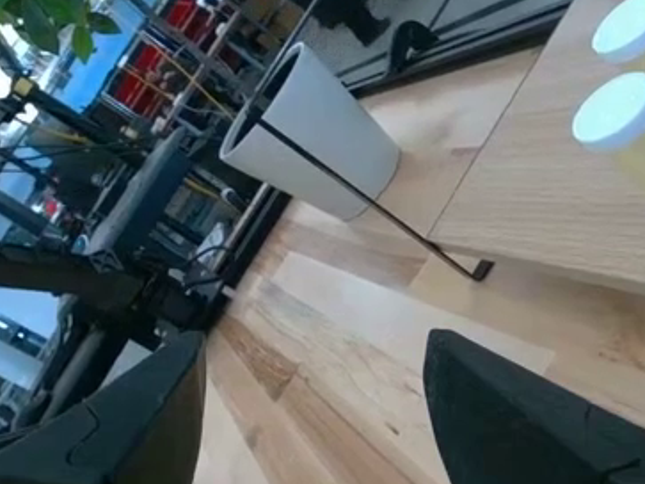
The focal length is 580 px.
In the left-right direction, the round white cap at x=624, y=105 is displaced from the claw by 10.3 cm to the right.
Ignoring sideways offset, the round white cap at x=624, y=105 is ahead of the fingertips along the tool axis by 9.1 cm.
